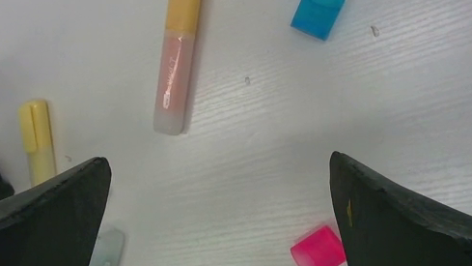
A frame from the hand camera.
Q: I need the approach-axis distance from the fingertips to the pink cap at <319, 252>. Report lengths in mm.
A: Around 12 millimeters forward.
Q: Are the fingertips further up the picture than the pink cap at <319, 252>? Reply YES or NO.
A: YES.
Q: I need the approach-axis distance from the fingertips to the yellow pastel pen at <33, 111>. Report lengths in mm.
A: Around 133 millimeters forward.
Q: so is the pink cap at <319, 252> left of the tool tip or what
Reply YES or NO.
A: NO
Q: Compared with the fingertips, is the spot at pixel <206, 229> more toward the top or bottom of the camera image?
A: The spot at pixel <206, 229> is closer to the bottom edge than the fingertips.
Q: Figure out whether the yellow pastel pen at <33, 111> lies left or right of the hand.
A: The answer is left.
